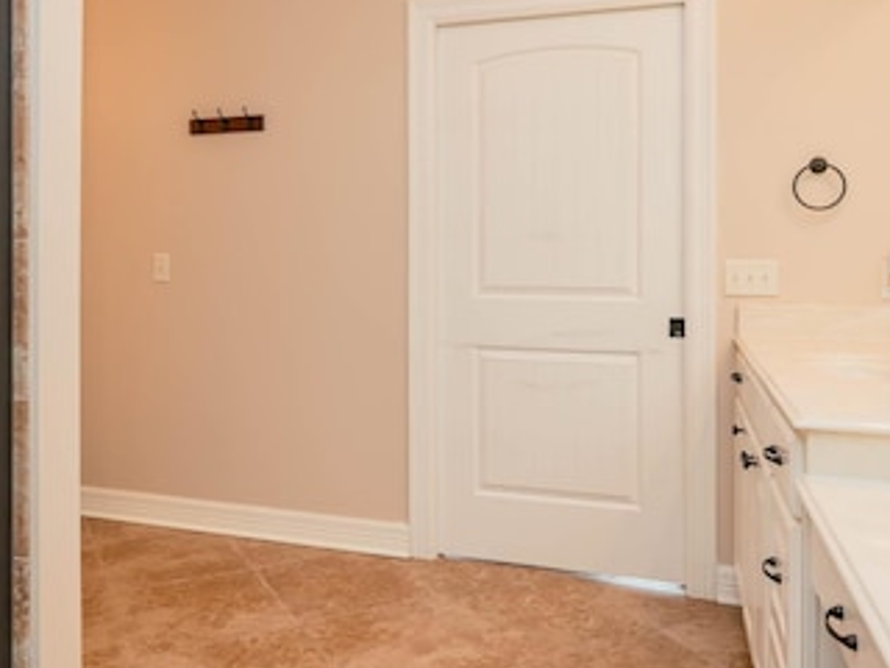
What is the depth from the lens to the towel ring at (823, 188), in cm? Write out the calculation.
Edge pixels: (790, 185), (849, 186)
Real span across the line of sight ≈ 19.1 cm
Span in pixels = √((849 − 790)² + (186 − 185)²) = 59 px
Focal length ≈ 800 px
Distance = focal length × real span / span in pixels = 800 × 19.1 / 59 = 259.0 cm
